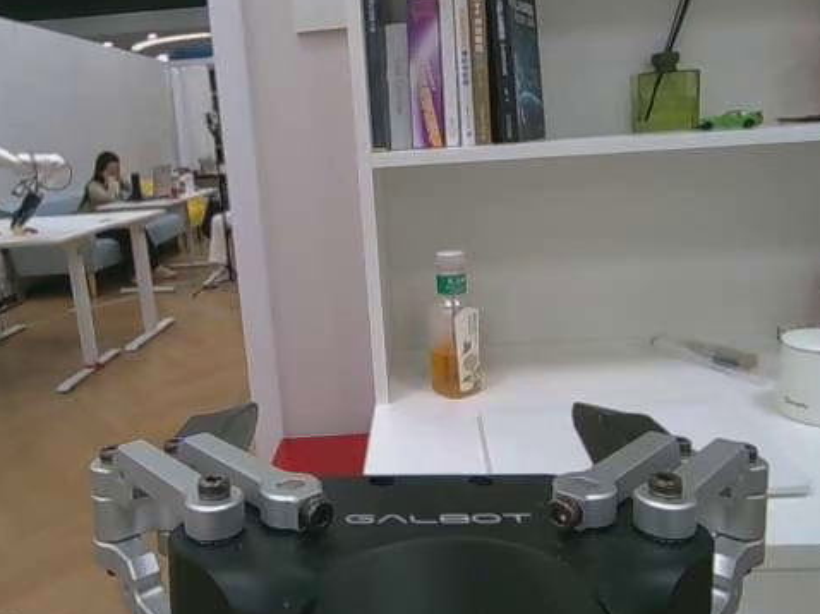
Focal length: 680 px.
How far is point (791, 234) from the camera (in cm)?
108.9
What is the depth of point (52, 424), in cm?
281.1
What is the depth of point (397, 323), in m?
1.156
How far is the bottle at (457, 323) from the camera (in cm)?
94.1
